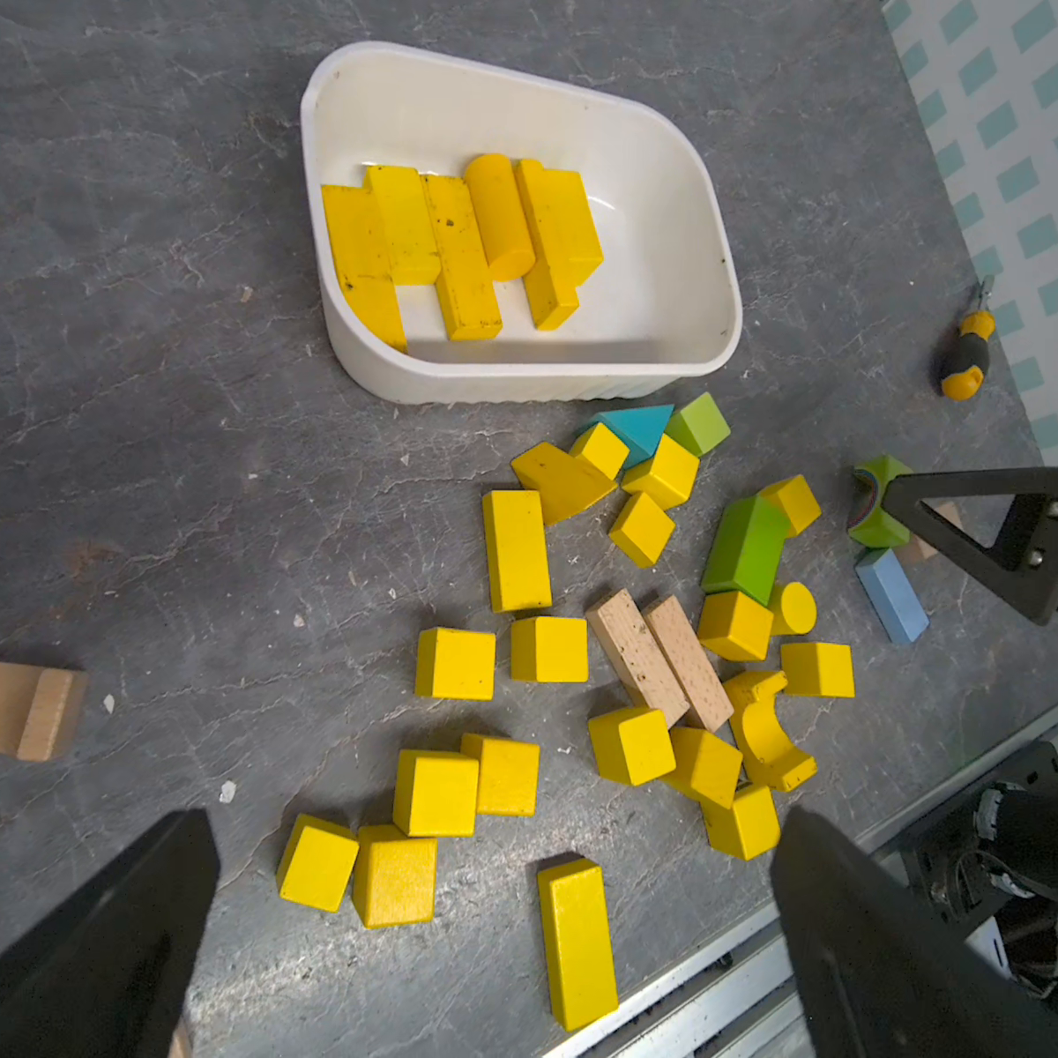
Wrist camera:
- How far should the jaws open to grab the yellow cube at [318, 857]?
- 28 mm.
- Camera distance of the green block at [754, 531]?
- 366 mm.
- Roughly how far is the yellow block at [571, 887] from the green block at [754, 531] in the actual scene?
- 218 mm.
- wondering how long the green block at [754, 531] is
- 61 mm.
